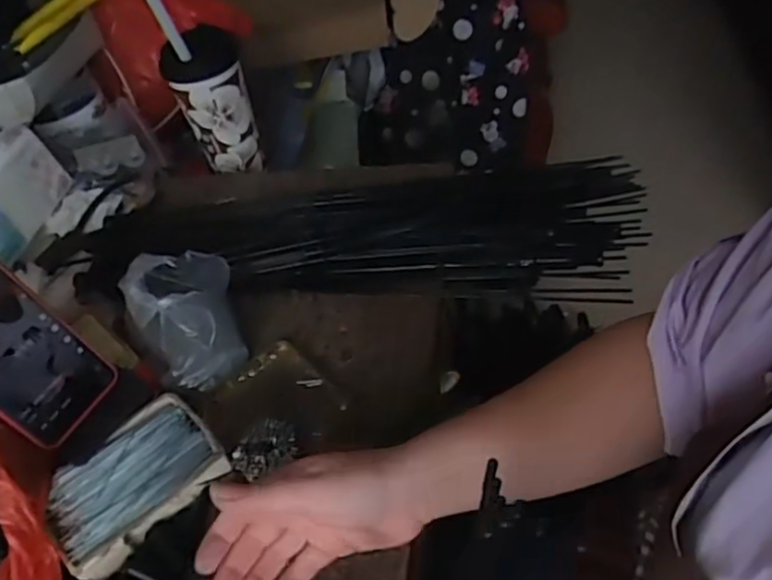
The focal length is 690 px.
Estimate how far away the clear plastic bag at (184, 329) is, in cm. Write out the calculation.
Opposite edges: (190, 250), (191, 389)
True size ≈ 12.0 cm
Apparent size = sqrt((191 - 190)^2 + (389 - 250)^2) = 139 px
Depth = focal length * true size / apparent size = 690 * 12.0 / 139 = 59.6 cm
